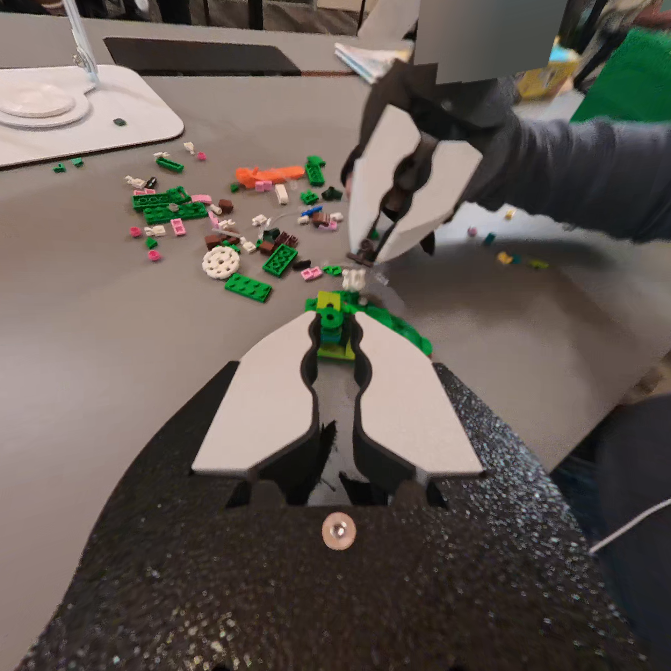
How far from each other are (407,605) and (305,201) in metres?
0.299

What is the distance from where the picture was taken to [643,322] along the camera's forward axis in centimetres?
28.7

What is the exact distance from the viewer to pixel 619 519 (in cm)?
18.9

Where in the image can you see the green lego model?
[399,326]

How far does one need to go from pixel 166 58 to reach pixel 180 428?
54.7 centimetres

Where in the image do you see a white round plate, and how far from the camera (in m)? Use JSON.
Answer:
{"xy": [221, 262], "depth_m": 0.224}

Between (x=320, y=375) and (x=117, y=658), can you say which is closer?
(x=117, y=658)

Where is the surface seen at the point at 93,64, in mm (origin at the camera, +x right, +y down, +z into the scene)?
(-258, -288, 299)

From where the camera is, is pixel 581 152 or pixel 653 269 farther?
pixel 653 269

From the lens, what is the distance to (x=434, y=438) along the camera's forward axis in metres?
0.070

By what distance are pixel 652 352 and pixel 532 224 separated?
0.180m

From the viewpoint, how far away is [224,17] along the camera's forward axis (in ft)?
8.016

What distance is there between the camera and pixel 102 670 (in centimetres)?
3.6

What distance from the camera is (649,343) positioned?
0.273 m

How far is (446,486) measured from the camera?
6.0 cm

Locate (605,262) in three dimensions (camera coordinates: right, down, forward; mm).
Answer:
(318, -86, 332)

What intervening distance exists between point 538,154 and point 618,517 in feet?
0.911

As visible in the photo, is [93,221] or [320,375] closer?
[320,375]

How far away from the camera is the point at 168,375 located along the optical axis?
0.177 m
